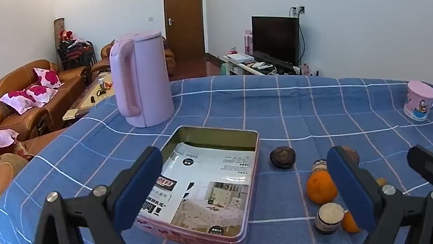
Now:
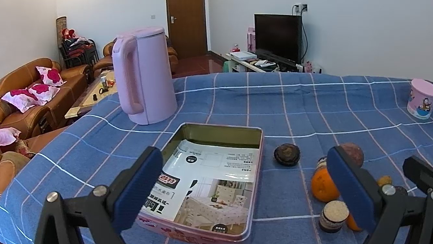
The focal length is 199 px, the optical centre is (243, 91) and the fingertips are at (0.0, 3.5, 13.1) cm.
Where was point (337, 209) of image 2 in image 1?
[332, 211]
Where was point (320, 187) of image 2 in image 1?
[315, 189]
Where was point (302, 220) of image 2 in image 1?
[297, 222]
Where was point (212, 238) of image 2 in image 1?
[208, 240]
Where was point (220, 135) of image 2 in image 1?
[217, 138]
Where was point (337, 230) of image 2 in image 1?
[332, 232]
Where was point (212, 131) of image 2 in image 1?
[209, 134]
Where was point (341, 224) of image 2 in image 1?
[336, 225]
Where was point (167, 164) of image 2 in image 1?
[164, 167]
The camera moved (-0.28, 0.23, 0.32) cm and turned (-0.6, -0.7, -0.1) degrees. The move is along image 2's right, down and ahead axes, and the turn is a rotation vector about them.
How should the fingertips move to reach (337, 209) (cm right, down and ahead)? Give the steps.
In image 1: (332, 211)
Lens distortion: too large to triangulate
Depth ≈ 18.6 cm
Right of the camera ≈ 11.2 cm
Down from the camera ≈ 14.0 cm
Offset = (right, down, depth) - fingertips = (11.2, 14.0, 18.6) - (0.0, 3.5, 13.1) = (11.2, 10.5, 5.5) cm
If I closed now, would that point be between the fingertips? no
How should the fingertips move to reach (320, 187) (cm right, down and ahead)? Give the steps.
In image 1: (315, 189)
Lens distortion: too large to triangulate
Depth ≈ 22.3 cm
Right of the camera ≈ 9.9 cm
Down from the camera ≈ 12.5 cm
Offset = (right, down, depth) - fingertips = (9.9, 12.5, 22.3) - (0.0, 3.5, 13.1) = (9.9, 9.0, 9.2) cm
If I closed now, would that point be between the fingertips? no
